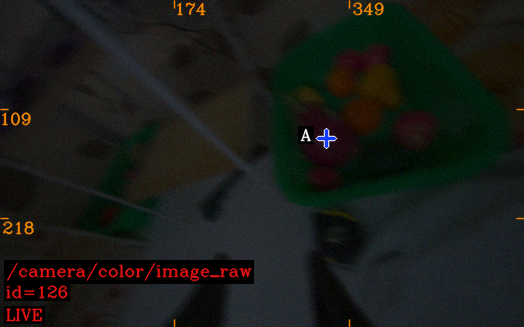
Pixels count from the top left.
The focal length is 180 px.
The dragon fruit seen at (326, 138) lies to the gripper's right.
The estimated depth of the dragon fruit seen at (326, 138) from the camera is 11.5 inches.
